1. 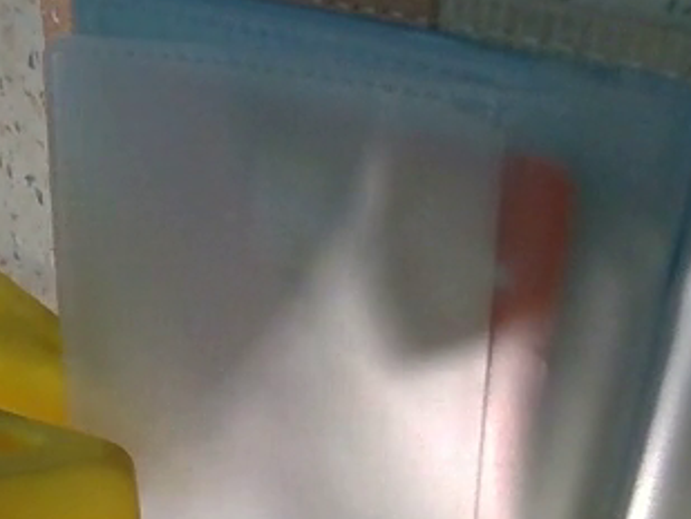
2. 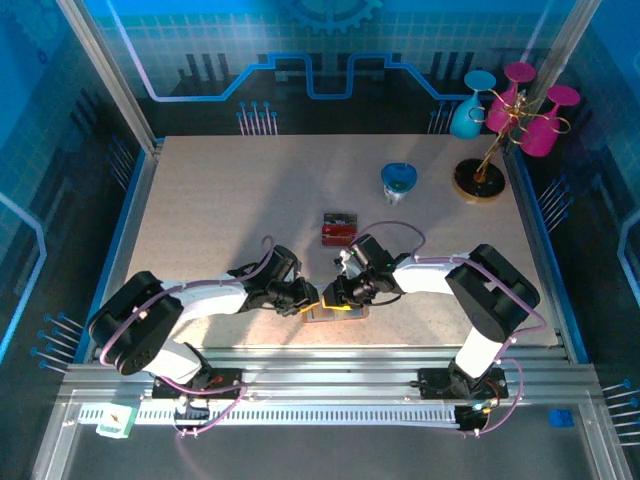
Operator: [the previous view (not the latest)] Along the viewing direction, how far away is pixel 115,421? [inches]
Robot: The z-distance from the camera to pixel 115,421 is 4.4in.
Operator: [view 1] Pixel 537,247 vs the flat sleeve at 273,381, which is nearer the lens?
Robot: Of pixel 537,247 and the flat sleeve at 273,381, nearest the camera position is pixel 537,247.
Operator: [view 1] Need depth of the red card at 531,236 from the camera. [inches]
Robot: The distance from the camera to the red card at 531,236 is 2.8in.
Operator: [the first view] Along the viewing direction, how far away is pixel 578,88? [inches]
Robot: The estimated depth of pixel 578,88 from the camera is 2.6in.
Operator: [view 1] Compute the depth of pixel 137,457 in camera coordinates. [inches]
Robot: The depth of pixel 137,457 is 4.4in.
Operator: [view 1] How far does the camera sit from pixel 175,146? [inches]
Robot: The depth of pixel 175,146 is 3.8in.
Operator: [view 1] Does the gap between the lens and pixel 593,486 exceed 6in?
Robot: No.
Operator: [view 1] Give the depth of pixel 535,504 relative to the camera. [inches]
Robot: Measured from the camera, pixel 535,504 is 3.0in away.
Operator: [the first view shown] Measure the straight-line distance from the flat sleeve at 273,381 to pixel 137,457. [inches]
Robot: The flat sleeve at 273,381 and pixel 137,457 are 1.1in apart.
